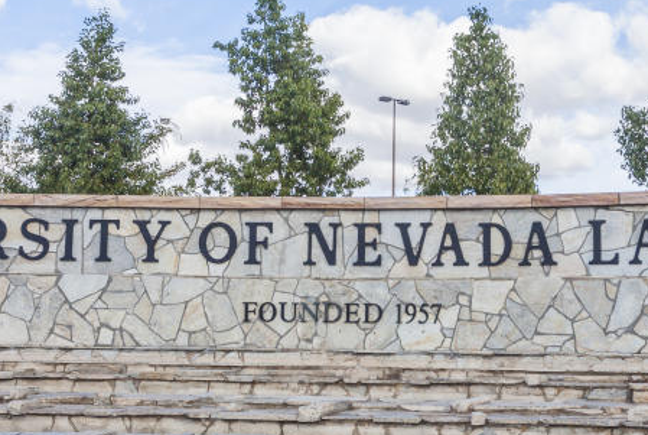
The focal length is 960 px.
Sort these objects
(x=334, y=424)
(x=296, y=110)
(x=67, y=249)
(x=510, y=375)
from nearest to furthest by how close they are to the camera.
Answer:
1. (x=334, y=424)
2. (x=510, y=375)
3. (x=67, y=249)
4. (x=296, y=110)

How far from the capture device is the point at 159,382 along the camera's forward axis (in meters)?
10.7

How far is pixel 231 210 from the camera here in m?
11.9

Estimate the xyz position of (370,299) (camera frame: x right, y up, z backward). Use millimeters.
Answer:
(557, -978, -11477)

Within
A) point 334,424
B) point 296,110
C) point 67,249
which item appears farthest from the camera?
point 296,110

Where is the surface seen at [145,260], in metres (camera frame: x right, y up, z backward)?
(-2.20, -0.53, -11.99)

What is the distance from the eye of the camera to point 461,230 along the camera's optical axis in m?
11.4

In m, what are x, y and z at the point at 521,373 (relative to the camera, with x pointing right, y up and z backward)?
(2.12, -1.67, -10.25)

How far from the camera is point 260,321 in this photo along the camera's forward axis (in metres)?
11.7

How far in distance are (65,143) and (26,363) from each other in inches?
672

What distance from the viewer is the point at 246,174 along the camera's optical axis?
2820 cm

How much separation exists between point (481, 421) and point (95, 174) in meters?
21.7

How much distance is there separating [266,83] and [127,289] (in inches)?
692

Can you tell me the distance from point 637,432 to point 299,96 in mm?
21122

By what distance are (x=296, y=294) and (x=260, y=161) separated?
16674mm

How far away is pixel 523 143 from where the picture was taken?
105 feet

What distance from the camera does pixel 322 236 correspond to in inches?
461

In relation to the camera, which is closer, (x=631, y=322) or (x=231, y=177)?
(x=631, y=322)

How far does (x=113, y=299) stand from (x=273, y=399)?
349 centimetres

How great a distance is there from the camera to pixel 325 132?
28.4 m

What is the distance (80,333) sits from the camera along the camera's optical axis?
12.0 m

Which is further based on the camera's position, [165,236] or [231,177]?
[231,177]
